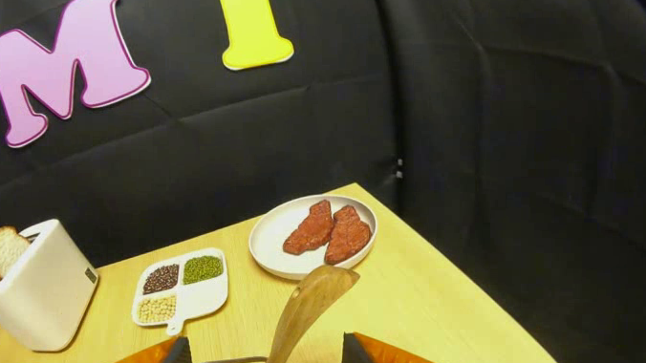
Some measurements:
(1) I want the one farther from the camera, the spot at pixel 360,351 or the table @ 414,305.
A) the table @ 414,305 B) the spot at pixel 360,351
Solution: A)
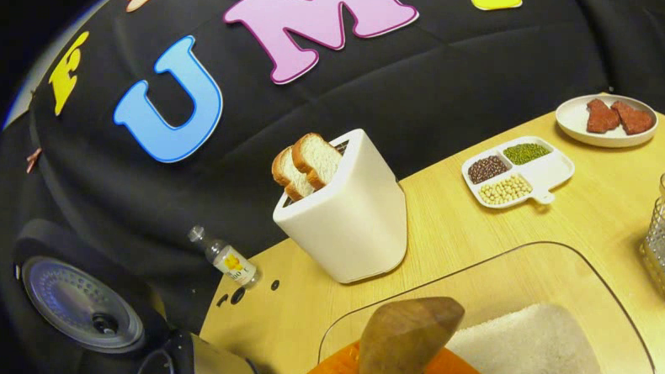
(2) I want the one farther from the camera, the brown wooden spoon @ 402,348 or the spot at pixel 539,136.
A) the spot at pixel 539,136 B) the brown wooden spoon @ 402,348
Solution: A)
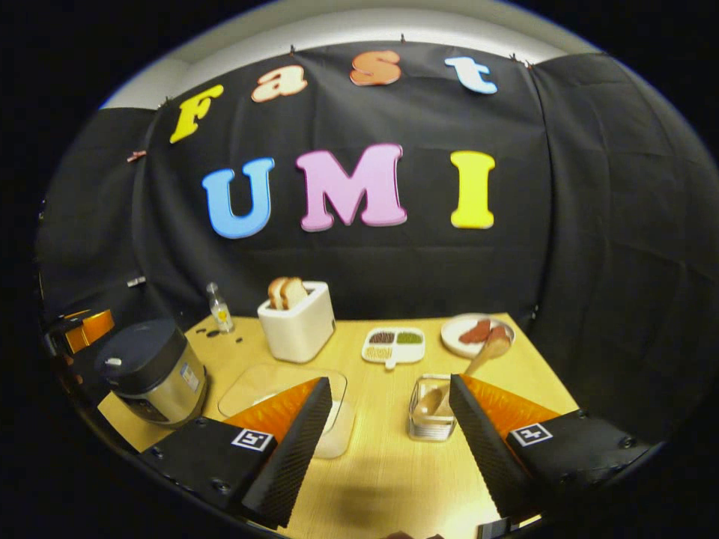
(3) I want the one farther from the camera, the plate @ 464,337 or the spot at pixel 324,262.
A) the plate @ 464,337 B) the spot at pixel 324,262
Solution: B)
